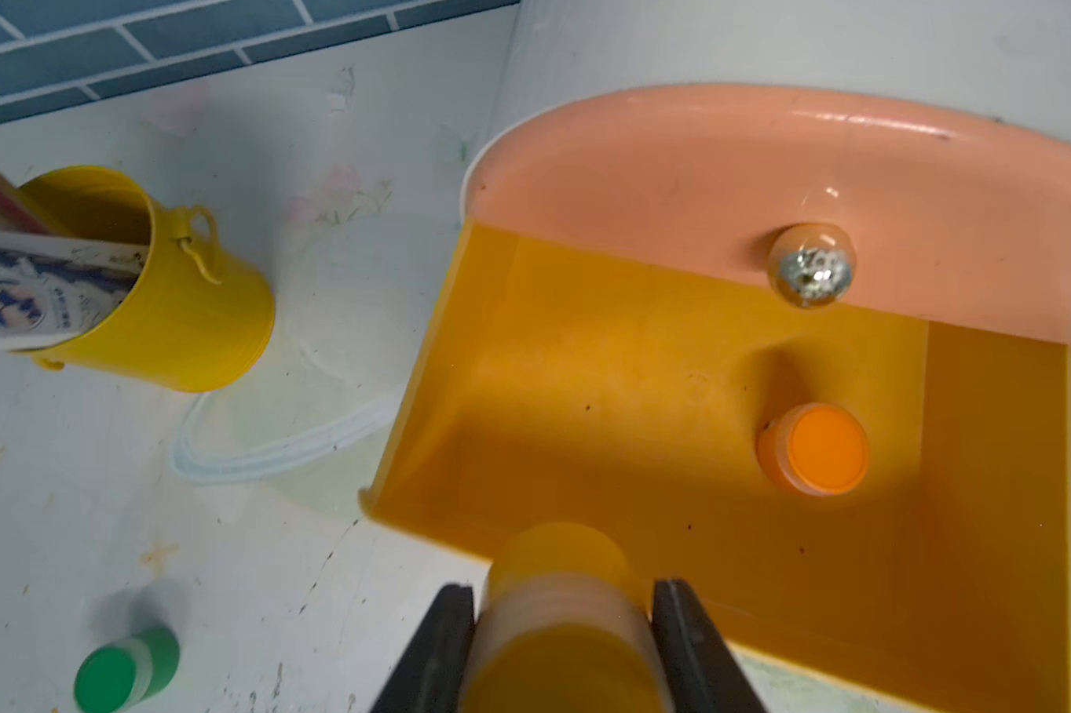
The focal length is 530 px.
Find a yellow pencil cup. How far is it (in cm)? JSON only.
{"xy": [182, 337], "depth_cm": 29.2}
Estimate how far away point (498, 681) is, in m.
0.070
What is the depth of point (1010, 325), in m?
0.168
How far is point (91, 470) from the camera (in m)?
0.339
